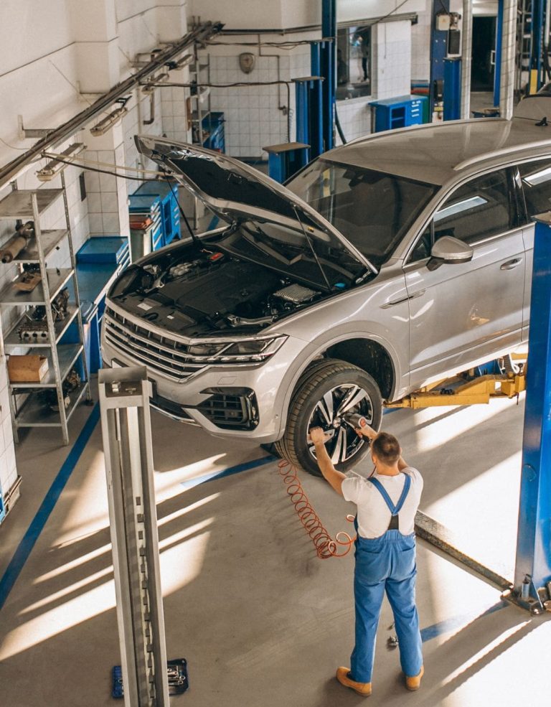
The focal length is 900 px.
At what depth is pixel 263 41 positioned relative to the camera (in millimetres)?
12688

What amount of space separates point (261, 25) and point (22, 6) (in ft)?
20.8

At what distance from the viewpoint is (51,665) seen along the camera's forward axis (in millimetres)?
4320

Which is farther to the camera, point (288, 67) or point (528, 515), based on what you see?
point (288, 67)

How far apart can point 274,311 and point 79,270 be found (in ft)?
10.5

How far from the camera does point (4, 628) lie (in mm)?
4586

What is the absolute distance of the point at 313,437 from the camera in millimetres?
4242

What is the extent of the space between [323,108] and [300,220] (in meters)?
5.75

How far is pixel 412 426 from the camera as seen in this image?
6484 mm

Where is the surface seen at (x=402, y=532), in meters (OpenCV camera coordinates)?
(0.54, 0.77, 3.87)

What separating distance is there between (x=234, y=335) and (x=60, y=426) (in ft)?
6.44

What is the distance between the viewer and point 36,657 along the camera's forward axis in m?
4.38

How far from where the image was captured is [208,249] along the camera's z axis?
6.24m

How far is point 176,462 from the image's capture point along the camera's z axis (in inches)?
241

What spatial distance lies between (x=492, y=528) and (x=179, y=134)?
774 centimetres

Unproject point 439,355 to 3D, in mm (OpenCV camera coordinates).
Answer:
(1050, 14, 5777)

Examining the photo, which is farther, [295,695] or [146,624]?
[295,695]

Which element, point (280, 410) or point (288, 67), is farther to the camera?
point (288, 67)

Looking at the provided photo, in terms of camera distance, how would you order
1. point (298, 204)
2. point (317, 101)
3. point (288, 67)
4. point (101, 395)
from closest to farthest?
point (101, 395)
point (298, 204)
point (317, 101)
point (288, 67)

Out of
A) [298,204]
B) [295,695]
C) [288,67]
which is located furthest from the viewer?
[288,67]

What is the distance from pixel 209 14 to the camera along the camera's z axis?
12.8m

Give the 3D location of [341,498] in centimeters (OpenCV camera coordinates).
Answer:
(42, 91, 568)

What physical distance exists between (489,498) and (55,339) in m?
3.02
